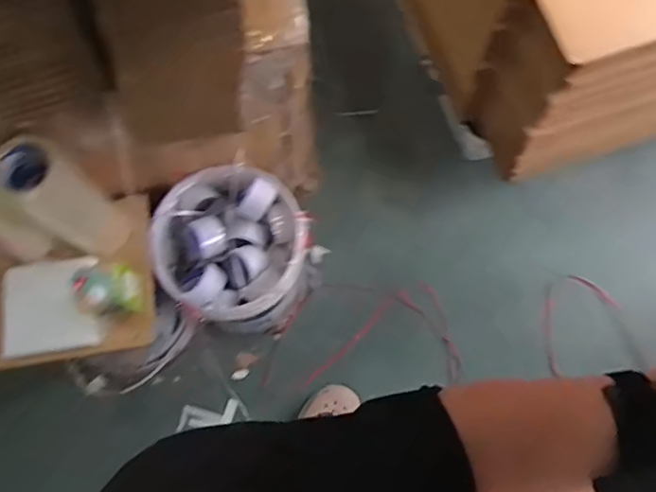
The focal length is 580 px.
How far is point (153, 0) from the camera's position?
0.636m

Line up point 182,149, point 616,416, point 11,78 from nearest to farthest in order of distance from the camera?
1. point 616,416
2. point 11,78
3. point 182,149

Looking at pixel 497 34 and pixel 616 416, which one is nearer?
pixel 616 416

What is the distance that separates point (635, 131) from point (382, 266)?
708mm

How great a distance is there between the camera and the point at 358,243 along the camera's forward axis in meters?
1.583

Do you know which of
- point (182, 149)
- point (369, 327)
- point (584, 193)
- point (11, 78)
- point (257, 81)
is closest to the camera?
point (11, 78)

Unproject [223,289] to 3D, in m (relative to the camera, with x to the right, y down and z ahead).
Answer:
(-0.214, 0.089, 1.188)

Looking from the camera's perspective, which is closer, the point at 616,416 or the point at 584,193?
the point at 616,416

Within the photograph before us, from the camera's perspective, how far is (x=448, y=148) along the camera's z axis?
1.562 metres

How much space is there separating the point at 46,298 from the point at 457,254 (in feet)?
3.345

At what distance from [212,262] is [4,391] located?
2.046 feet

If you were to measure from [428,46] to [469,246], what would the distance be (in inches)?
22.32

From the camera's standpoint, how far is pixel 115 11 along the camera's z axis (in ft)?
2.110

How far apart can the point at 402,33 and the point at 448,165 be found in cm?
39.7

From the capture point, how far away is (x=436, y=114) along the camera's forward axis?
154.1 cm

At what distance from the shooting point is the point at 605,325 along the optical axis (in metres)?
1.560

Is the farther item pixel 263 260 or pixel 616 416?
pixel 263 260

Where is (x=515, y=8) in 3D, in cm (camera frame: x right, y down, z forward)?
(34.2, -43.4, 105.4)

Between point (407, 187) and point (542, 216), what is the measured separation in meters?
0.365

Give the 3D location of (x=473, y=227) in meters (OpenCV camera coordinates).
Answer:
(0.398, -0.050, 1.581)

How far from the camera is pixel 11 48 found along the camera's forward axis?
79.8 centimetres

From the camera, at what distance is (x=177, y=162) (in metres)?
1.165

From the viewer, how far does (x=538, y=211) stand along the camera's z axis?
5.056ft
